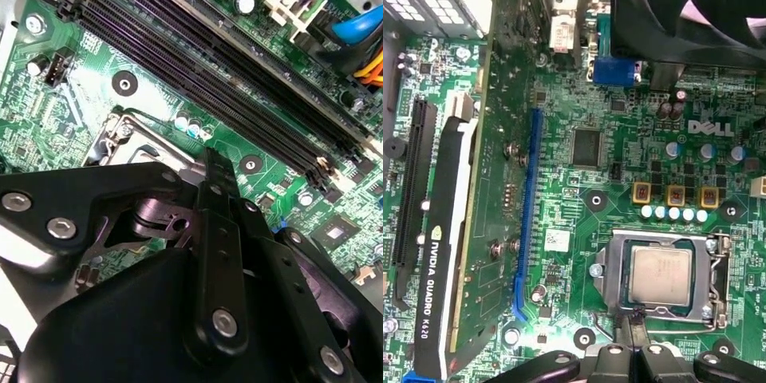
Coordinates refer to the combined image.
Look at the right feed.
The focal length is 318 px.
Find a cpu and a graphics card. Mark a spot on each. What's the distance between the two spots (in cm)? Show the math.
Cpu: at (661, 274), depth ≈ 16.8 cm
Graphics card: at (448, 238), depth ≈ 10.4 cm
Difference across the image ≈ 8.6 cm
Depth difference = 16.8 − 10.4 = 6.4 cm
Distance = √(difference across the image² + depth difference²) = √(8.6² + 6.4²) = 10.7 cm
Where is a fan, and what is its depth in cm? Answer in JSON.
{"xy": [734, 33], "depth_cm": 12.1}
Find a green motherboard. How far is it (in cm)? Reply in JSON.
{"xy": [615, 120], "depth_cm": 18.1}
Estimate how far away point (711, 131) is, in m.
0.180
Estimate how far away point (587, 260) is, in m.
0.174
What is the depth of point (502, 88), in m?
0.121
